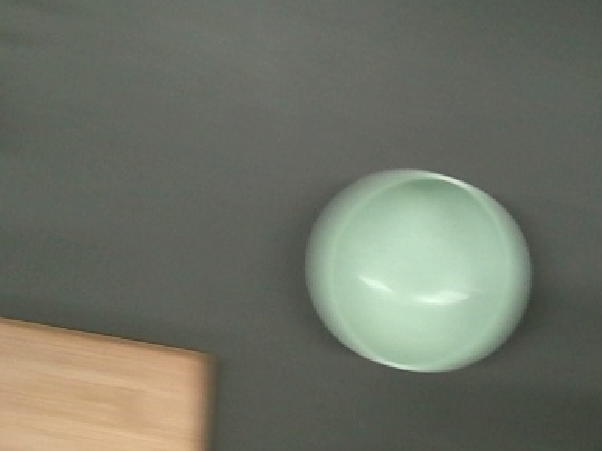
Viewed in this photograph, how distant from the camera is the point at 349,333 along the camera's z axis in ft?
1.35

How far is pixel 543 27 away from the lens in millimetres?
405

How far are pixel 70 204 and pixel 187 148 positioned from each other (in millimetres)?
108

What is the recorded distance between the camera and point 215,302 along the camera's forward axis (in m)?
0.48

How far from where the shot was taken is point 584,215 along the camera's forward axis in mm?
413

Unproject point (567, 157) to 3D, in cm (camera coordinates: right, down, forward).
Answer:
(18.7, -4.8, 41.1)

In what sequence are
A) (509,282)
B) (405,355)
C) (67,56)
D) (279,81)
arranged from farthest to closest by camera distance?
(67,56) > (279,81) > (405,355) > (509,282)

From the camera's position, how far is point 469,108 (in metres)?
0.42

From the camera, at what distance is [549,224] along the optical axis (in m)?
0.42

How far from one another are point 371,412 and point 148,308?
0.20m

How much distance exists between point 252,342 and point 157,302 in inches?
3.26

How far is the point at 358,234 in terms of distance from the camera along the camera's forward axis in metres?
0.43

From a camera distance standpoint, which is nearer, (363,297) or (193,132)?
(363,297)

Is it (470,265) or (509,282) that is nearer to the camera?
(509,282)

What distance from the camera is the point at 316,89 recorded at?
0.45m

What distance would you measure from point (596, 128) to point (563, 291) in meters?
0.12

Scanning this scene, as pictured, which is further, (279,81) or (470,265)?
(279,81)

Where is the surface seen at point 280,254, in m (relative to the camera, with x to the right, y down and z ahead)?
(-0.015, 0.023, 0.467)

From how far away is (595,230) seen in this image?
413mm

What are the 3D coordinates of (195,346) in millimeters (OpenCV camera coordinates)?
(-85, 98, 492)

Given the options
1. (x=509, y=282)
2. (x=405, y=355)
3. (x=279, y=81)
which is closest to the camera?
(x=509, y=282)

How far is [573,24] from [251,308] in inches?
12.23

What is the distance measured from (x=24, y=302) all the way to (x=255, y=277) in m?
0.20
